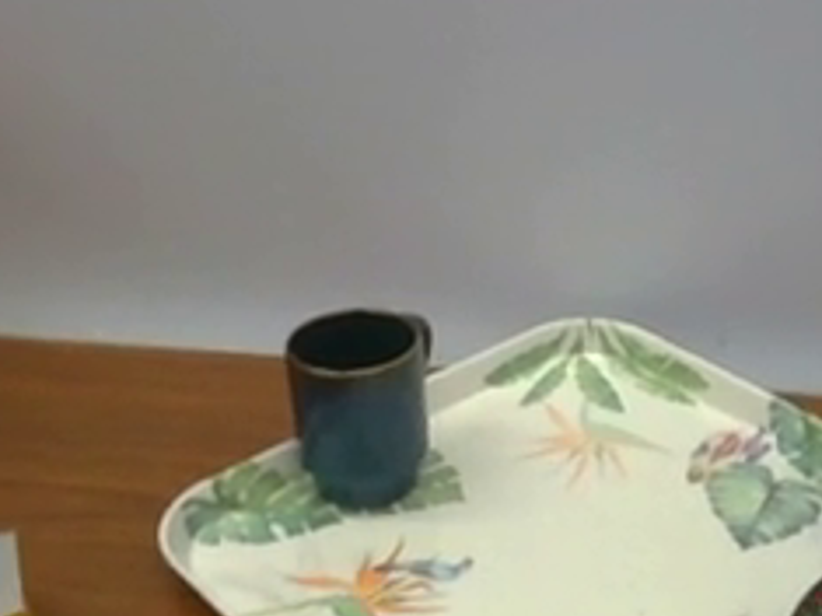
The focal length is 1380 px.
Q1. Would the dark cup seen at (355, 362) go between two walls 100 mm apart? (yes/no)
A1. yes

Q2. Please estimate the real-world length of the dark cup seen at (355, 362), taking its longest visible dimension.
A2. approximately 94 mm

